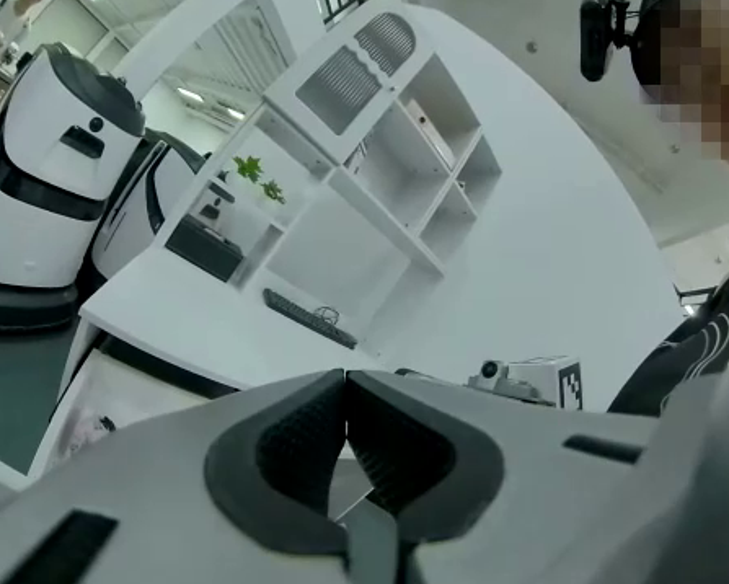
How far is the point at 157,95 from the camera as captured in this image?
10.931 feet

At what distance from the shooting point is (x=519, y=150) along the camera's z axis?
3.900 ft

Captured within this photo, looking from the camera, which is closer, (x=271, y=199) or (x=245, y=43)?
(x=271, y=199)

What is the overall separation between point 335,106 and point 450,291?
2.889 feet

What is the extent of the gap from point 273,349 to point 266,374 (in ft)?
0.39

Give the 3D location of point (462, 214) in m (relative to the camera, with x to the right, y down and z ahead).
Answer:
(0.489, -0.370, 1.143)

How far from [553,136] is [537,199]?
0.65 m

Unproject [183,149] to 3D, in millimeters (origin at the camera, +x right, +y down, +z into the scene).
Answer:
(-955, -733, 955)

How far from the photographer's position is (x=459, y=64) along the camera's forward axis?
1.41 metres

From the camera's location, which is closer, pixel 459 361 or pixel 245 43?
pixel 459 361

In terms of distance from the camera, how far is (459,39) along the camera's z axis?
57.76 inches

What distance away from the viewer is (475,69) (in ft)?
4.61

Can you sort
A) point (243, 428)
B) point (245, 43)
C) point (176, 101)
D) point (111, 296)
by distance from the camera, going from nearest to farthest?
point (243, 428), point (111, 296), point (245, 43), point (176, 101)

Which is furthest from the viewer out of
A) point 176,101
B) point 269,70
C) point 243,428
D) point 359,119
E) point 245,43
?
point 176,101

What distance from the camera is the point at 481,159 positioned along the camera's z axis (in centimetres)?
107.9

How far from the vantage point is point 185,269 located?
54.4 cm

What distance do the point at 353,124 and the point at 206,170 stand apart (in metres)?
0.45

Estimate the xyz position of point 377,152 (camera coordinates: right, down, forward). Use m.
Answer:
(0.068, -0.614, 0.981)

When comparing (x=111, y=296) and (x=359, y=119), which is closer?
(x=111, y=296)

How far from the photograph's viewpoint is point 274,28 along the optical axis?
1.29 m

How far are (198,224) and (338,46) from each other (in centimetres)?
68.3

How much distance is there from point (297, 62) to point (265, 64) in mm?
2910

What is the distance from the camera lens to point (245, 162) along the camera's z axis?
55.7cm
